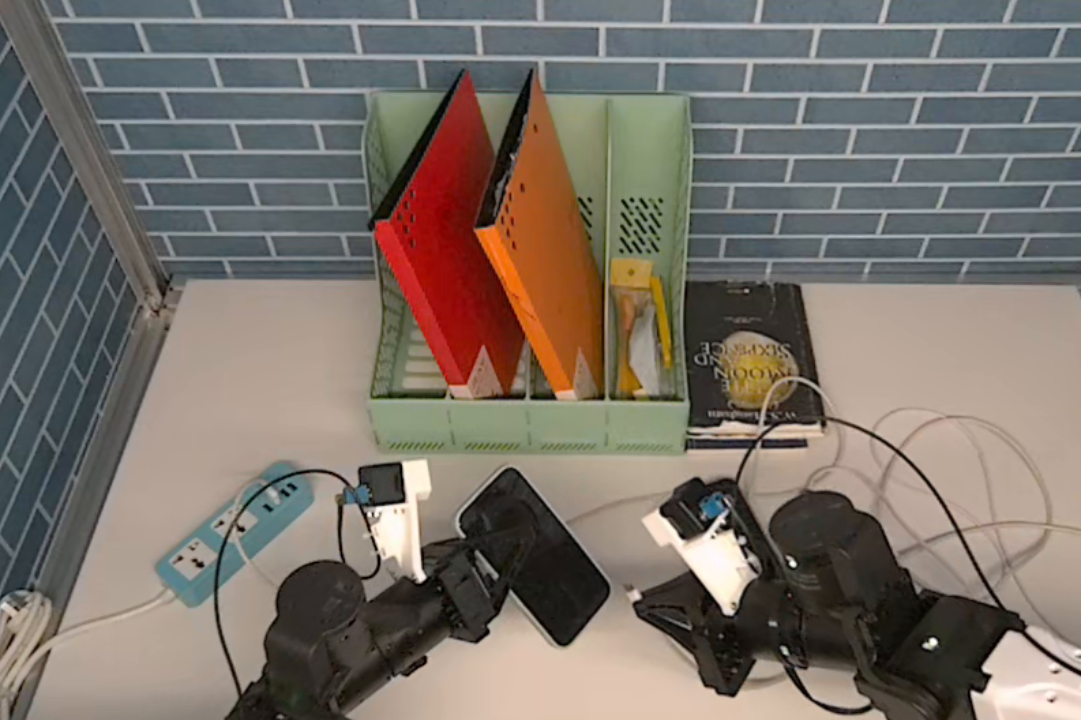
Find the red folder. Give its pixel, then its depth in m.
(425, 222), 0.885 m
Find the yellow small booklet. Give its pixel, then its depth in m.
(644, 317), 1.148 m
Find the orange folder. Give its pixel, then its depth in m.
(529, 227), 0.892 m
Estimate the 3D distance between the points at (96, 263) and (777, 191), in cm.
78.5
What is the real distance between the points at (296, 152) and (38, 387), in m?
0.365
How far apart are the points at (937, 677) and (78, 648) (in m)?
0.762
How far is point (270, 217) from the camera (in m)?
1.202
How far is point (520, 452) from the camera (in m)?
1.064
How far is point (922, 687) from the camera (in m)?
0.598
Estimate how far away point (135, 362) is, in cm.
121.7
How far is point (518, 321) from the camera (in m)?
0.929
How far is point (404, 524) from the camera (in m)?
0.748
